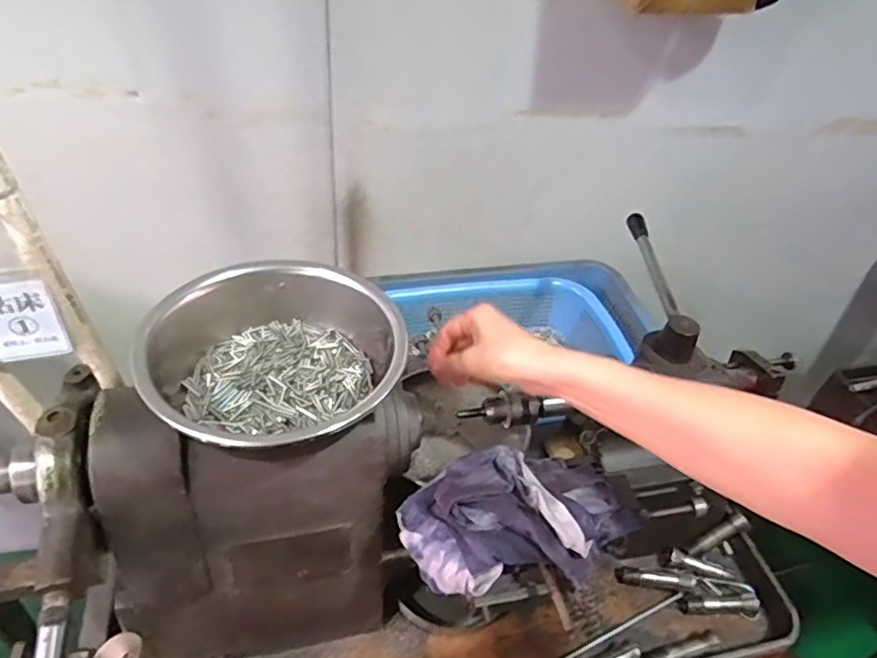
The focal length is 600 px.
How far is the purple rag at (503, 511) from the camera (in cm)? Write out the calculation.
Edge pixels: (398, 537), (641, 516)
Physical size ~ 19.1 cm
Size in the image = sqrt((641 - 398)**2 + (537 - 516)**2) = 244 px
Depth = focal length * physical size / size in the image = 600 * 19.1 / 244 = 47.0 cm
